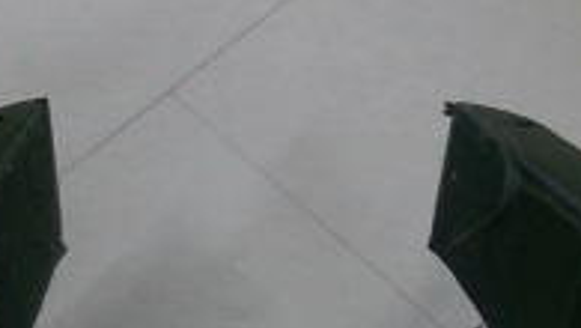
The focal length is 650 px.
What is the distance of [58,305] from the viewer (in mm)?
121

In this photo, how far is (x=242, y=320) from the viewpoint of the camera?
0.127 meters

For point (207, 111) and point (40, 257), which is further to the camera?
point (207, 111)

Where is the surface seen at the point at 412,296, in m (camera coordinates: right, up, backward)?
(0.025, -0.027, -0.135)

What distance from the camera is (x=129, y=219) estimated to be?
0.133 meters

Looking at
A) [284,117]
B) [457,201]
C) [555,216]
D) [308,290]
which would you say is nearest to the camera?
[555,216]

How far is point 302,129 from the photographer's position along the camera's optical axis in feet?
0.498

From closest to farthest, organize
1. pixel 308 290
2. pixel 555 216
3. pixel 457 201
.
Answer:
pixel 555 216, pixel 457 201, pixel 308 290

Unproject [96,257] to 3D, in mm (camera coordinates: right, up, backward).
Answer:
(-40, -19, -128)

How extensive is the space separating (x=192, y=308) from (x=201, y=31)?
0.071 meters

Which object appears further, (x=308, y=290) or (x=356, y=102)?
(x=356, y=102)

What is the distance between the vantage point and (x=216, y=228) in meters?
0.136

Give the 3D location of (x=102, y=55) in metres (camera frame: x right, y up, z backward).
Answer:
(-0.045, 0.026, -0.153)

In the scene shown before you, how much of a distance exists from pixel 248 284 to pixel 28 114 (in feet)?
0.185

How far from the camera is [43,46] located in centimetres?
15.2

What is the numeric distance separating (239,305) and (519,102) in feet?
0.280

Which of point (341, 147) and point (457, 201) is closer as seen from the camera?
point (457, 201)

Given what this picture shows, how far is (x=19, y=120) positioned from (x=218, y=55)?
2.76 inches

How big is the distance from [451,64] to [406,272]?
0.189 ft

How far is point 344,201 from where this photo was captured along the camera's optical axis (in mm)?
144

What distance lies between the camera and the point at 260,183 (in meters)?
0.143

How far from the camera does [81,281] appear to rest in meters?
0.125
